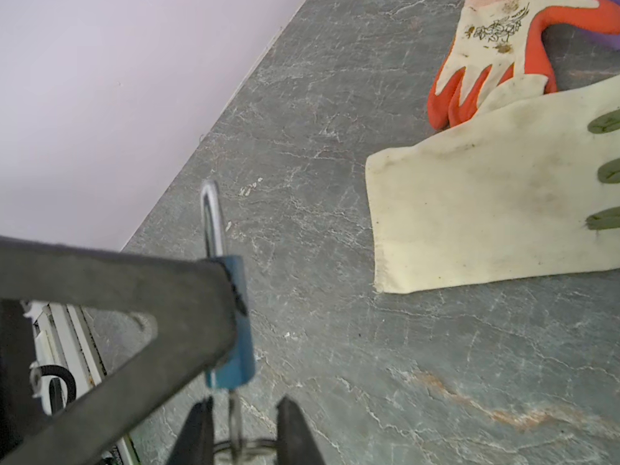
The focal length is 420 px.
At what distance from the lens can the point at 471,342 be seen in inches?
13.24

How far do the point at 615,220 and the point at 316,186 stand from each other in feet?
0.823

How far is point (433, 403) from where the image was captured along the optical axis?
0.331 meters

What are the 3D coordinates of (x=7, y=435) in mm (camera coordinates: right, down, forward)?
(-71, 45, 93)

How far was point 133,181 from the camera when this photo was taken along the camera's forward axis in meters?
0.622

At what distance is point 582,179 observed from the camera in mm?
336

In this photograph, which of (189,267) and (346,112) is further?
(346,112)

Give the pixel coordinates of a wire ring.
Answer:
(243, 448)

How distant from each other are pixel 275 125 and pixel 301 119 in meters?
0.041

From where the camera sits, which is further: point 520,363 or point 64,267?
point 520,363

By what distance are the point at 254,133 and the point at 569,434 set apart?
0.428m

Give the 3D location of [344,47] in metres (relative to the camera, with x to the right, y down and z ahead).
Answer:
(0.044, -0.230, 0.546)

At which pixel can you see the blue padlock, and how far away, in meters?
(240,362), 0.086 meters

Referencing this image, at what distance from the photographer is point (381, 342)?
366 mm

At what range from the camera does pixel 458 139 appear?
37.2 cm

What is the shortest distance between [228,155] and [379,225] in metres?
0.265

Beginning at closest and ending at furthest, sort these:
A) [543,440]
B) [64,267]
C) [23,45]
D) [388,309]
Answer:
[64,267]
[543,440]
[388,309]
[23,45]

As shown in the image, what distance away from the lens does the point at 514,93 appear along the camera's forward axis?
371mm

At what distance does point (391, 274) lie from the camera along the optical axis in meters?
0.377
